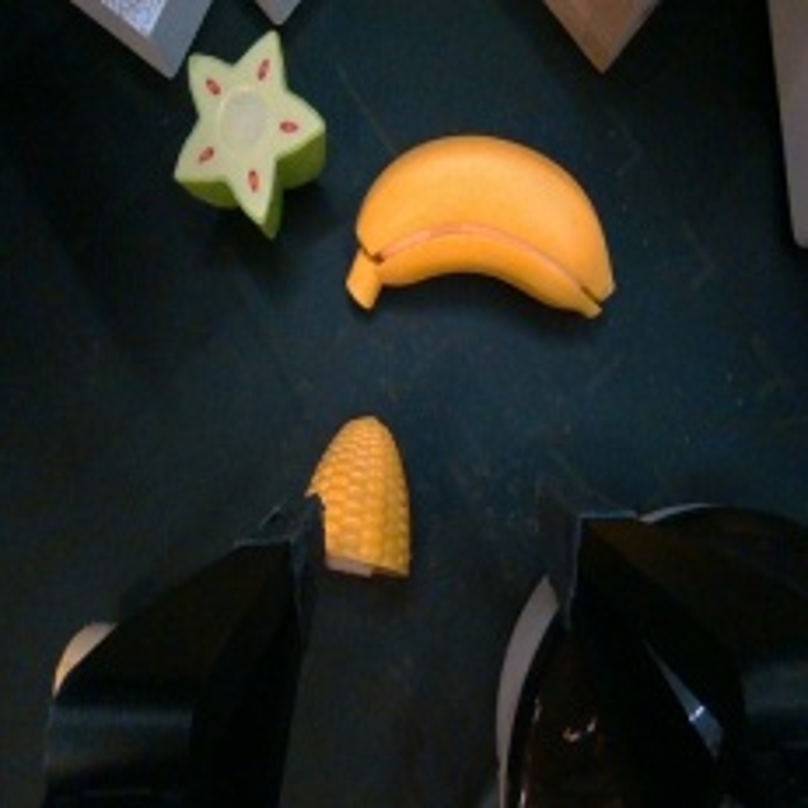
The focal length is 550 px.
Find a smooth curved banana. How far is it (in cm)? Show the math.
Position in the image: (491, 208)
Edges: (357, 218), (598, 230)
Size in pixels = sqrt((598 - 357)**2 + (230 - 218)**2) = 241 px
True size ~ 8.2 cm
Depth = focal length * true size / size in pixels = 550 * 8.2 / 241 = 18.7 cm
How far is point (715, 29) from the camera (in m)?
0.210
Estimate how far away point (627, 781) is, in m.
0.105
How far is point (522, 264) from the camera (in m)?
0.185
